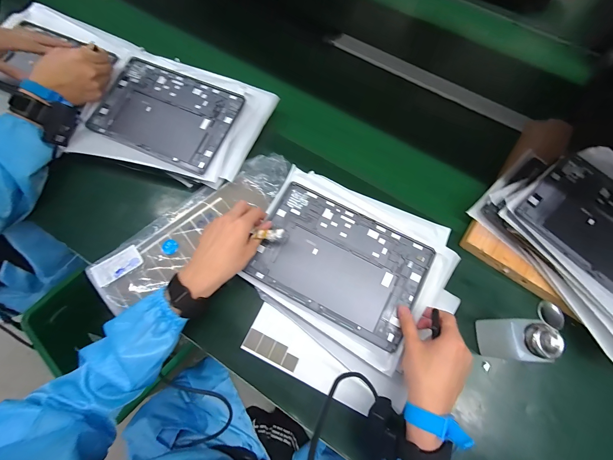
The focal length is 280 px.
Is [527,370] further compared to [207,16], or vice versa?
[207,16]

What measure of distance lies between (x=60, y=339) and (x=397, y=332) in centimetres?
72.6

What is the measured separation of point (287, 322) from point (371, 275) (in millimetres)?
152

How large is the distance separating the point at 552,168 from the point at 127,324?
672mm

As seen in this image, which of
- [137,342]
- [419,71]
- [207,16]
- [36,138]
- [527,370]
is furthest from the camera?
[207,16]

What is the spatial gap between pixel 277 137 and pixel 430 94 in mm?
437

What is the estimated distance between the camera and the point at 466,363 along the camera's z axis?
0.333m

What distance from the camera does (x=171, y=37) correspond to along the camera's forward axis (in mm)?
826

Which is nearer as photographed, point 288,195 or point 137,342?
point 137,342

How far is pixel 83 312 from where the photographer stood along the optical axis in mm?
642

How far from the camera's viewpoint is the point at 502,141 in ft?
2.215

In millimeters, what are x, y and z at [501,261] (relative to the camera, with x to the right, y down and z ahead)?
(315, 51, 447)

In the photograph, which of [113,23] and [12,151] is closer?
[12,151]

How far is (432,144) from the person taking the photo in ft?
2.457

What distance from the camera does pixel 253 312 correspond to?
0.437 meters

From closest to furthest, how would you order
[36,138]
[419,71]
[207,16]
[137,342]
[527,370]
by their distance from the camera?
[137,342] → [527,370] → [36,138] → [419,71] → [207,16]

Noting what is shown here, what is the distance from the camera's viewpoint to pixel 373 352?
0.389 m

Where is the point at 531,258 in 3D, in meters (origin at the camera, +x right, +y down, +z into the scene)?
(0.357, 0.045, 0.437)

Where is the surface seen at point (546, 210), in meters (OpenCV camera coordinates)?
(0.366, -0.029, 0.422)

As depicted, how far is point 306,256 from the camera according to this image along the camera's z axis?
43.3 centimetres

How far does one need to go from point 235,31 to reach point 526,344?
108.4 centimetres

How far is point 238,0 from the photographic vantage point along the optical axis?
2.796 feet

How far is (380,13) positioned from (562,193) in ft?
2.783
